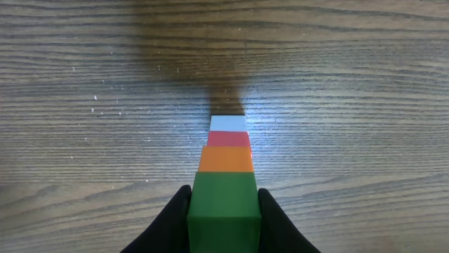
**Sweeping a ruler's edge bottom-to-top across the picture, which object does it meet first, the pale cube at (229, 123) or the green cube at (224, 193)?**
The green cube.

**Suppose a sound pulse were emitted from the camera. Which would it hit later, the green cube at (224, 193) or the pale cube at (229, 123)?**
The pale cube.

